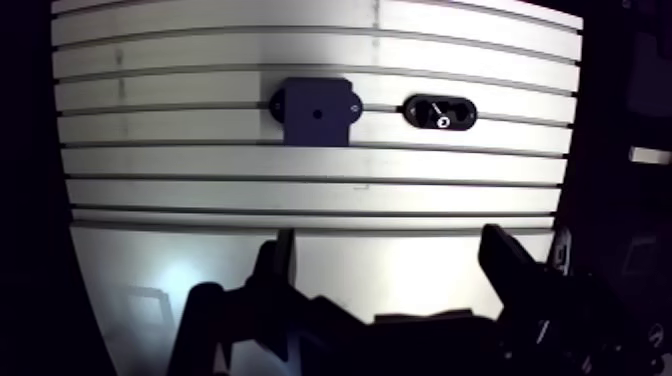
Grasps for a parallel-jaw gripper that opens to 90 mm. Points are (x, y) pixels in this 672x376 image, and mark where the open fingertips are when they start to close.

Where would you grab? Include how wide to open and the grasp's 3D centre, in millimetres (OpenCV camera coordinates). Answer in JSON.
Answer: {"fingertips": [[279, 109], [355, 111]], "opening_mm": 90, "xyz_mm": [-4, -98, 450]}

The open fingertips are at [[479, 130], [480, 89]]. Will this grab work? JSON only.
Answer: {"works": false, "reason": "slips"}

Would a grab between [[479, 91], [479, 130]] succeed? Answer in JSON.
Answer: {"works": false, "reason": "slips"}

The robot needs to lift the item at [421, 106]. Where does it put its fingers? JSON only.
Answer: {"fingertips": [[444, 93], [444, 134]]}

